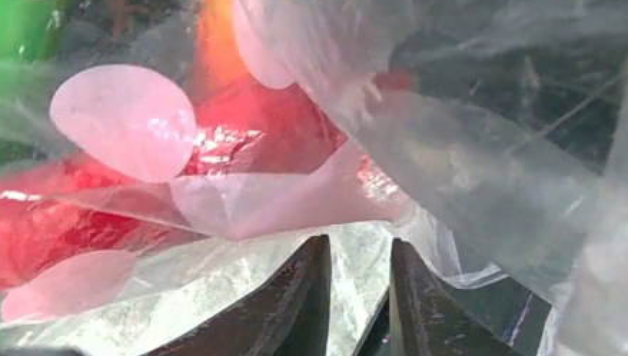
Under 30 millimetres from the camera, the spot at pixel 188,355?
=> No.
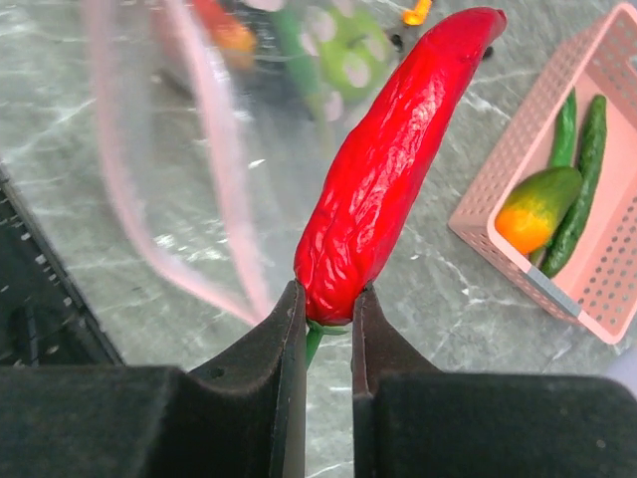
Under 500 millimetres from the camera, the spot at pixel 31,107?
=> Yes.
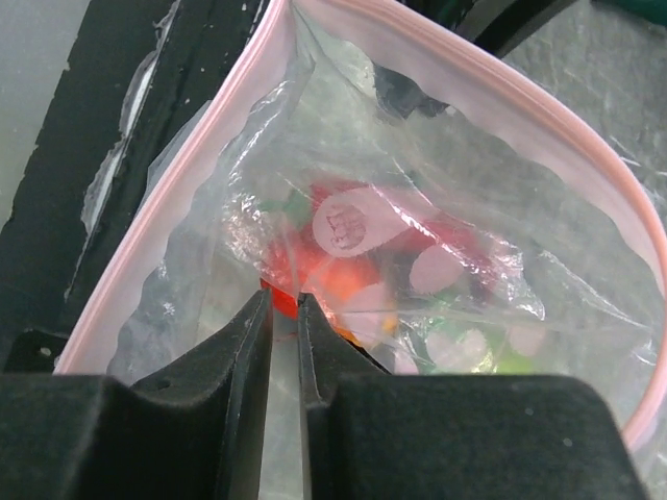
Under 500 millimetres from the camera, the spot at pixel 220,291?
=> Yes.
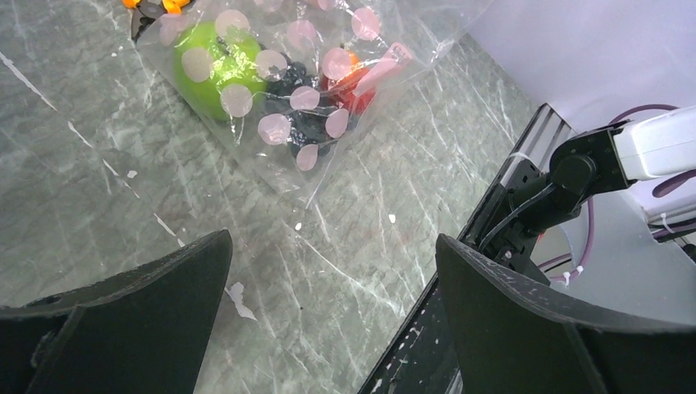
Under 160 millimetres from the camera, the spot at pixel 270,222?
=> No.
